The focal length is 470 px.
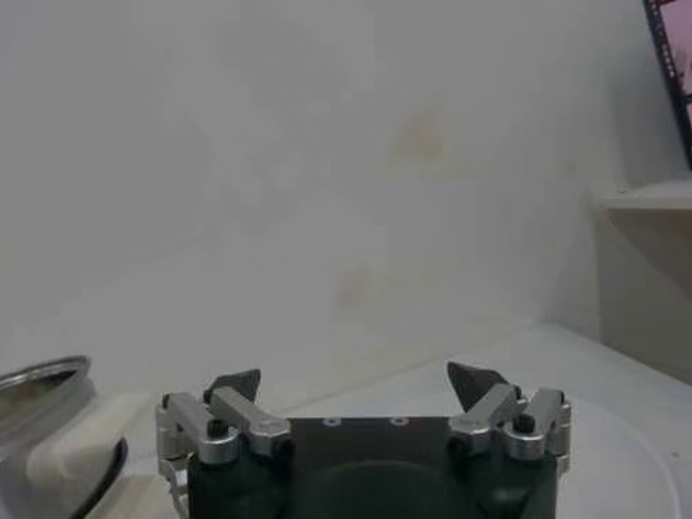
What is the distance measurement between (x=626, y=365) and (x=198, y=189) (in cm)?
58.7

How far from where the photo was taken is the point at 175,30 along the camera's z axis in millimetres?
617

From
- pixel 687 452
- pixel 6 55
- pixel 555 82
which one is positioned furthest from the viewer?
pixel 555 82

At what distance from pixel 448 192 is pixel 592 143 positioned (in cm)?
24.2

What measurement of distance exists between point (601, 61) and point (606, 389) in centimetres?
49.9

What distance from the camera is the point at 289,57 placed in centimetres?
64.4

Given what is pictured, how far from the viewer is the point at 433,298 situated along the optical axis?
0.71 metres

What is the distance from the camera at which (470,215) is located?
2.329ft

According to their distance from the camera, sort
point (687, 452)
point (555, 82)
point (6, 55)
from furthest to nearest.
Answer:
point (555, 82) > point (6, 55) > point (687, 452)

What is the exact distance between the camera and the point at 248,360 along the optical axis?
2.239 feet

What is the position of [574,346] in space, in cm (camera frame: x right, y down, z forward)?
(31.2, 11.9, 63.9)

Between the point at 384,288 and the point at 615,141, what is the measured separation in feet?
1.40

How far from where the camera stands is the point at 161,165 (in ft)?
2.09

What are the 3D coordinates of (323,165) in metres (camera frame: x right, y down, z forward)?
(-0.033, -0.134, 0.668)

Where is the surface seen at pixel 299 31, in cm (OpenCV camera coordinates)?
(-6.5, -31.3, 64.2)

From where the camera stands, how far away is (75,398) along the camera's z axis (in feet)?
0.95

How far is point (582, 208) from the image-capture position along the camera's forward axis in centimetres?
73.6

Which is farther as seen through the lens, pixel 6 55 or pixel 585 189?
pixel 585 189

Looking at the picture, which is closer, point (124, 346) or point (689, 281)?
point (124, 346)

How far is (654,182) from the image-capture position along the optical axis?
751 millimetres

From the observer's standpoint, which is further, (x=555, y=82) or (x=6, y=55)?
(x=555, y=82)

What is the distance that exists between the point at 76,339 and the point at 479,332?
1.974 feet

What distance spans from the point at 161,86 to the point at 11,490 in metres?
0.53
